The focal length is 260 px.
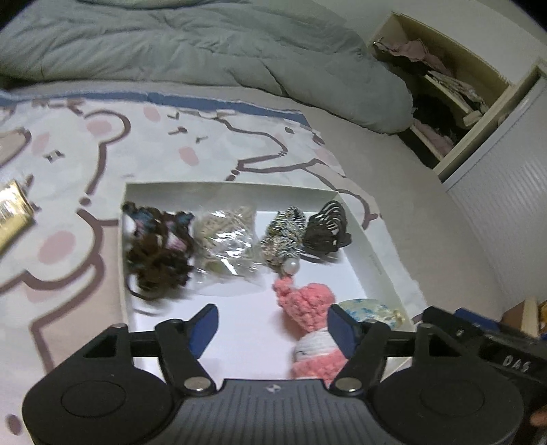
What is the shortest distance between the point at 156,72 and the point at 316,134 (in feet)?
1.437

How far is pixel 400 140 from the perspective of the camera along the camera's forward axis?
101.8 centimetres

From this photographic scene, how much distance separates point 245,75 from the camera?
60.1cm

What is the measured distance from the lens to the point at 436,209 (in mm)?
748

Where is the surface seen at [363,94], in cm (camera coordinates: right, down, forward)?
(35.8, -60.8, 82.3)

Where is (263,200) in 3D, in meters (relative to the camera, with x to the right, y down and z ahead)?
(-0.013, -0.068, 0.348)

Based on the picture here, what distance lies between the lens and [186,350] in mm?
78

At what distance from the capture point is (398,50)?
896 millimetres

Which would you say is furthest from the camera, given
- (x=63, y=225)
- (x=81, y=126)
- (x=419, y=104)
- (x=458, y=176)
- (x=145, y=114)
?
(x=419, y=104)

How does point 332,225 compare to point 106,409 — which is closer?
point 106,409

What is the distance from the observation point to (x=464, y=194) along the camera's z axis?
0.856 metres

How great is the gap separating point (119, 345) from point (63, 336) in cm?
17.0

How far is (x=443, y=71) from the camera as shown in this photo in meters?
0.905

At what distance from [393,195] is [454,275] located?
28.2 cm

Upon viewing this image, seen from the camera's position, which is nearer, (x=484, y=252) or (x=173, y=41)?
(x=173, y=41)

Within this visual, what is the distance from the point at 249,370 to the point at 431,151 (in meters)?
1.168

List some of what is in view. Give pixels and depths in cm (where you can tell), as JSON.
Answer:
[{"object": "grey duvet", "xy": [204, 45], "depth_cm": 50.4}, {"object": "shallow white box", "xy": [371, 254], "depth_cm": 35.5}, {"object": "pink crochet doll", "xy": [307, 308], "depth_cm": 24.1}, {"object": "gold packet", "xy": [10, 212]}, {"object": "pearl", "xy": [291, 266], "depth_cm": 29.0}, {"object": "floral pouch", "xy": [370, 309], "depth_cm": 30.0}]

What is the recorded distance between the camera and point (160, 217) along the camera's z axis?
8.79 inches
